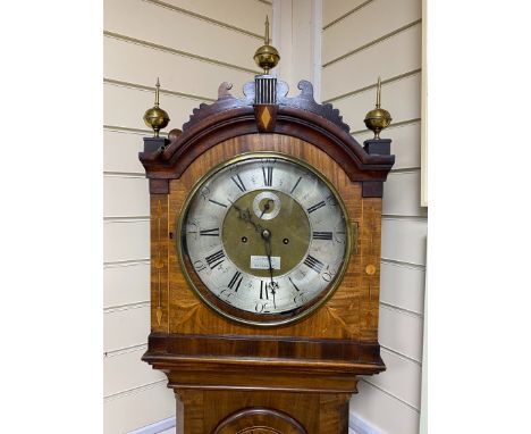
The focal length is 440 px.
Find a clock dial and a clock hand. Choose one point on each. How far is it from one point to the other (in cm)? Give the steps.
Clock dial: pixel (263, 240), depth ≈ 81.4 cm
Clock hand: pixel (270, 265), depth ≈ 81.7 cm
Difference across the image ≈ 4.9 cm
Depth difference = 81.7 − 81.4 = 0.3 cm
Straight-line distance = √(difference across the image² + depth difference²) = √(4.9² + 0.3²) = 4.9 cm
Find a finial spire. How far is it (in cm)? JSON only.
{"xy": [378, 115], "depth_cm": 79.8}
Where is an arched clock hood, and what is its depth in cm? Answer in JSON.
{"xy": [258, 120], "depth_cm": 79.8}
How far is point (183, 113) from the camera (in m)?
1.122
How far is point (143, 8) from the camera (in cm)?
104.1
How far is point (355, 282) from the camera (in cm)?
81.1
